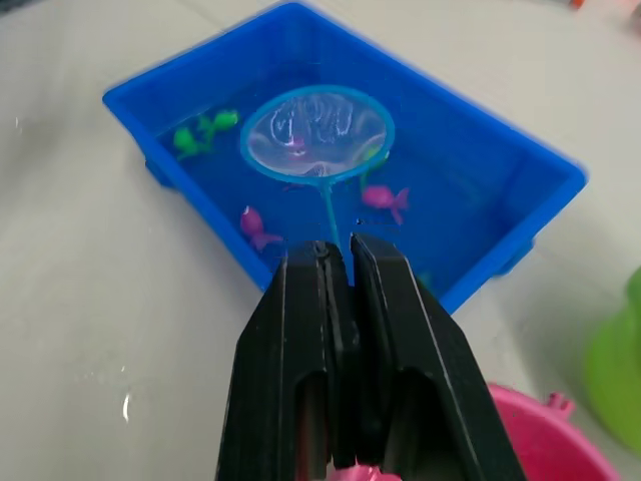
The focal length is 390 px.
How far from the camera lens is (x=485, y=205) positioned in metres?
0.300

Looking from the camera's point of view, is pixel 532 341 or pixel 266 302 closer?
pixel 266 302

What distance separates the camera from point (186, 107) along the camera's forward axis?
36.4 centimetres

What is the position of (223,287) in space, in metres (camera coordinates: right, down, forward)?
(-0.074, 0.037, 0.297)

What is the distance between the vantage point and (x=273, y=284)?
69 millimetres

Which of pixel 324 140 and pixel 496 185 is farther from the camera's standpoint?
pixel 496 185

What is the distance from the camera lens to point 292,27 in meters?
0.374

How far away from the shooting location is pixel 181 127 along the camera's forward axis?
0.367 m

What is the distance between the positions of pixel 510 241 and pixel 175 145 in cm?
29.0

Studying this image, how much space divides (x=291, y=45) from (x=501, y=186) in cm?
24.3

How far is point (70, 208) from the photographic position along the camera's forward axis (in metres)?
0.364

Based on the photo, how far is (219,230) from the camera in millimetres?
245

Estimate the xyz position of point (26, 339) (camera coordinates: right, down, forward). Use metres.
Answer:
(-0.225, 0.077, 0.296)

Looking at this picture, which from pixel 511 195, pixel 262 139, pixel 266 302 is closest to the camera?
pixel 266 302

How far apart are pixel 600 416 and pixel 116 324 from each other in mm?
327

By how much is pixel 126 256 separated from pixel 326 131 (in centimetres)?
22.1

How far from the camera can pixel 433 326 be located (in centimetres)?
6.2

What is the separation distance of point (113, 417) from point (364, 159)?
23.2cm

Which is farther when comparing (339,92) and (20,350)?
(20,350)

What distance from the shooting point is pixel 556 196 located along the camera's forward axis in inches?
9.55

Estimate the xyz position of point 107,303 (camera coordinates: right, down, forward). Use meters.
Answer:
(-0.168, 0.051, 0.307)

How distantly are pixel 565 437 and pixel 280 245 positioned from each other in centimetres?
20.0

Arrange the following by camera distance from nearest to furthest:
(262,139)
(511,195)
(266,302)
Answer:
(266,302) → (262,139) → (511,195)
